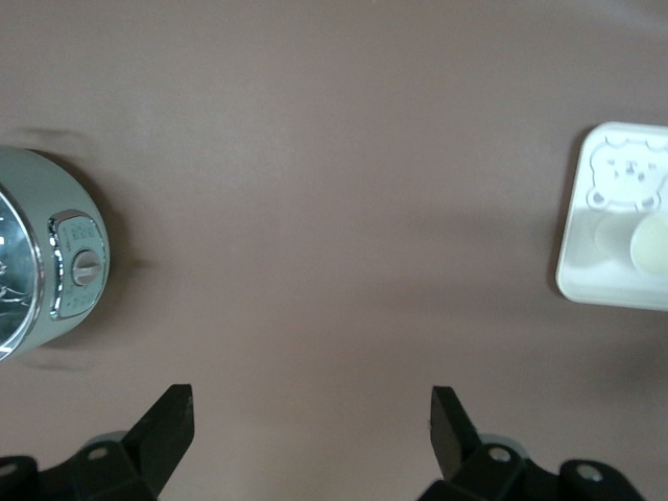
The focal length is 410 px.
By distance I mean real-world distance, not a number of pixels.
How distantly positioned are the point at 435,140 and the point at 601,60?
0.215 m

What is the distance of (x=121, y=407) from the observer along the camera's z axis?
0.571 metres

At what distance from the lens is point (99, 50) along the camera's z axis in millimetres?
488

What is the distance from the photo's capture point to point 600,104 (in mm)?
487

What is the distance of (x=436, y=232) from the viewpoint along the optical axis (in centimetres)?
51.8

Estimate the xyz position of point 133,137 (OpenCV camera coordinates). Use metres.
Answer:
(-0.257, -0.148, 0.505)

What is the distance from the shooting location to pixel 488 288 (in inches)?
20.83

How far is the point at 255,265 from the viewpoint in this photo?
0.530 metres

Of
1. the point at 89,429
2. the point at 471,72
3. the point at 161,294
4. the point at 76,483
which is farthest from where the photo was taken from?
the point at 89,429

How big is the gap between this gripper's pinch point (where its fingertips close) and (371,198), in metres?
0.376

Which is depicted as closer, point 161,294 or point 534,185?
point 534,185

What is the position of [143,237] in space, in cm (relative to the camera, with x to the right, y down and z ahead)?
(-25.4, -2.3, 52.7)

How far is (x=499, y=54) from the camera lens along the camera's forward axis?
480 mm

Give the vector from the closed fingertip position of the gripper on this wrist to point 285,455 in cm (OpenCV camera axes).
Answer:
(-6.4, 22.6, 41.4)

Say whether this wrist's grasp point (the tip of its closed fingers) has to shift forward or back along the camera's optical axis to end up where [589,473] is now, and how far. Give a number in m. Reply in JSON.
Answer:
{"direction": "back", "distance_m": 0.069}

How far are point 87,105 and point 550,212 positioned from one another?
0.597 metres

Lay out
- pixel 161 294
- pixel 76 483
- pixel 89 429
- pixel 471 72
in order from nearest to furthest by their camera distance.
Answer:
pixel 76 483
pixel 471 72
pixel 161 294
pixel 89 429

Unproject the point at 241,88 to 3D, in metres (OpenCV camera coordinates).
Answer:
(-0.117, -0.204, 0.492)

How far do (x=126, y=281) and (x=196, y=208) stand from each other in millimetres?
140

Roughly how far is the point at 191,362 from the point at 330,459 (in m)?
0.241

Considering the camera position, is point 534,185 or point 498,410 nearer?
point 534,185

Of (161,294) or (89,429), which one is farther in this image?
(89,429)

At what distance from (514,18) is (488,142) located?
0.472 feet

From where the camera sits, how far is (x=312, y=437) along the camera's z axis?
1.877ft

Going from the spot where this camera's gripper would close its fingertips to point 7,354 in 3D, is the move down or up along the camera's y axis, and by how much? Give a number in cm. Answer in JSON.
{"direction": "down", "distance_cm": 4.1}

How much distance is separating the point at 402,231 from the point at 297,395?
267mm

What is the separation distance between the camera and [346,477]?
582 mm
